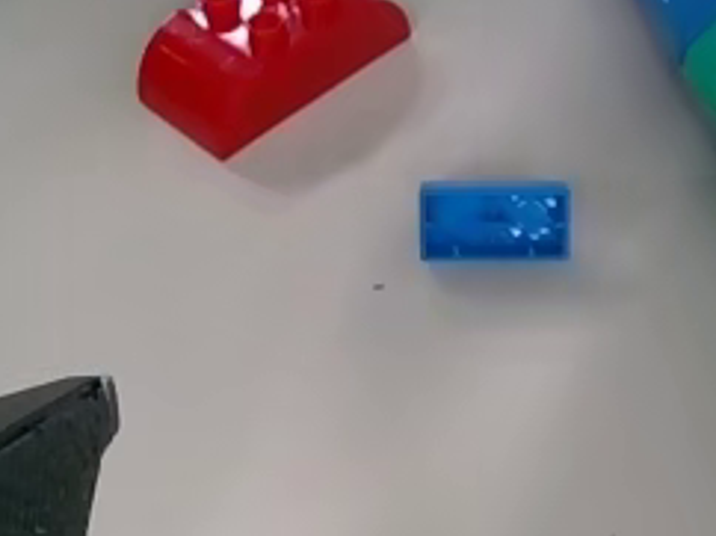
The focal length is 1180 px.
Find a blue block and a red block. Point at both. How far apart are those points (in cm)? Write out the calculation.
Blue block: at (501, 220), depth ≈ 24.0 cm
Red block: at (273, 37), depth ≈ 26.1 cm
Difference in the image plane ≈ 6.6 cm
Depth difference = 26.1 - 24.0 = 2.1 cm
Straight-line distance = √(difference in the image plane² + depth difference²) = √(6.6² + 2.1²) = 6.9 cm
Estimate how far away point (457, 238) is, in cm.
24.1
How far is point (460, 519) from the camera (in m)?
0.211
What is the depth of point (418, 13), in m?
0.296
